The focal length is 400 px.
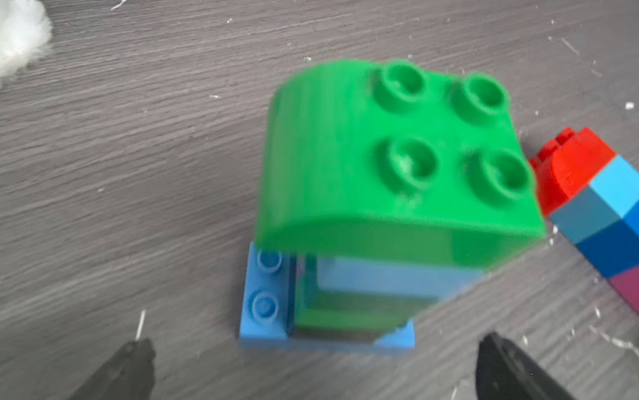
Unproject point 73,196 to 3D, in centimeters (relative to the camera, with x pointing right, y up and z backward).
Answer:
(-10.3, 0.2, -16.6)

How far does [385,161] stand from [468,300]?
142mm

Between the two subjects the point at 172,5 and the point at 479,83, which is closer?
the point at 479,83

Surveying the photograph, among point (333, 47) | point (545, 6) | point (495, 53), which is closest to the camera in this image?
point (333, 47)

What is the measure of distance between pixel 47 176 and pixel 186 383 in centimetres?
9.9

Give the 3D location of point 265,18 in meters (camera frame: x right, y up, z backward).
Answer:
(-0.034, 0.107, -0.237)

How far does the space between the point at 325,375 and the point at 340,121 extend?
11.7 cm

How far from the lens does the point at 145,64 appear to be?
203mm

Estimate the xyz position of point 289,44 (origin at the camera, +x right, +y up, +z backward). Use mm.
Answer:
(-18, 89, -231)

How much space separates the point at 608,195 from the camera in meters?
0.188

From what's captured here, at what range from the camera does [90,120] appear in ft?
0.598

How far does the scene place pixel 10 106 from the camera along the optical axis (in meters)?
0.177

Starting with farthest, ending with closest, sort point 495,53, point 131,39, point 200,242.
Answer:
point 495,53
point 131,39
point 200,242

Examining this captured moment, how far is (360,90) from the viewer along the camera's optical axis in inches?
2.80

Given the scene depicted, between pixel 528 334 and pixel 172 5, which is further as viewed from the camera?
pixel 172 5

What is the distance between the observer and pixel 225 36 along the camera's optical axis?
0.732ft

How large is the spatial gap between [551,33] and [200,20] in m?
0.260

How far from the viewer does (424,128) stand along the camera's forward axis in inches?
2.76

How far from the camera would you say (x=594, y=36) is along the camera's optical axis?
0.307m

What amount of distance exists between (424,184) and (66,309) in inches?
5.67

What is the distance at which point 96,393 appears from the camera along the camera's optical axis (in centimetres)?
8.5

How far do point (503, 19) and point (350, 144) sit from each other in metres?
0.286

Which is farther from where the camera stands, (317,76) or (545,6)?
(545,6)
